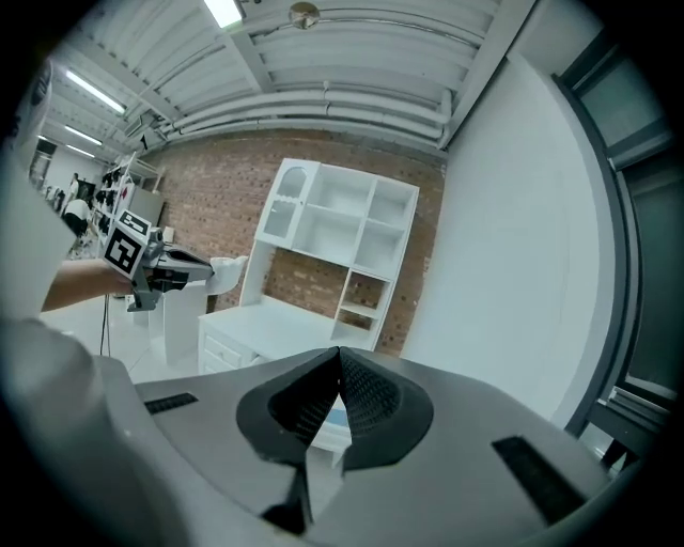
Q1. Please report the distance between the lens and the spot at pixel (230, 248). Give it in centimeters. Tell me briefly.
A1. The spot at pixel (230, 248) is at a depth of 143.1 cm.

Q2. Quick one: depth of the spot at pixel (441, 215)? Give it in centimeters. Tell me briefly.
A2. Measured from the camera, the spot at pixel (441, 215) is 122.7 cm away.

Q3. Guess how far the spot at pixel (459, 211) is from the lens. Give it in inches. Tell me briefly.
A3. The camera sees the spot at pixel (459, 211) at a depth of 37.6 in.

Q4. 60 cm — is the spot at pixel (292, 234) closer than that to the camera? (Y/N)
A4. N

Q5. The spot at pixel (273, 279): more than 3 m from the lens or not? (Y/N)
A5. N

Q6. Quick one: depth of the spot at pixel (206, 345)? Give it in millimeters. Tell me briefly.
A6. In this image, the depth of the spot at pixel (206, 345) is roughly 717 mm.

